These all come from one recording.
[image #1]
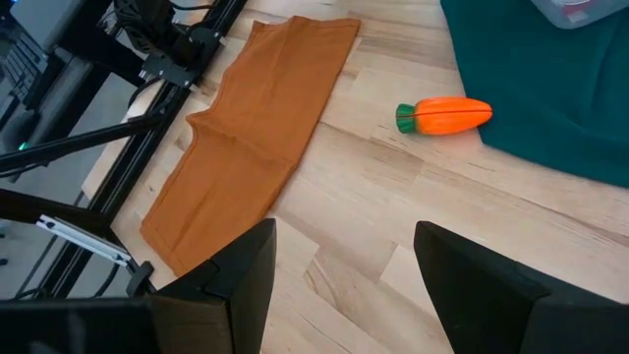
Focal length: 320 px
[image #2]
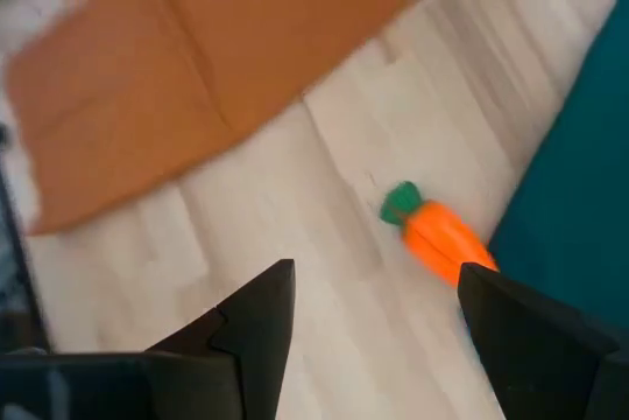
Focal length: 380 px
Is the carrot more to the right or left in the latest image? right
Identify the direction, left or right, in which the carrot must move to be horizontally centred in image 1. left
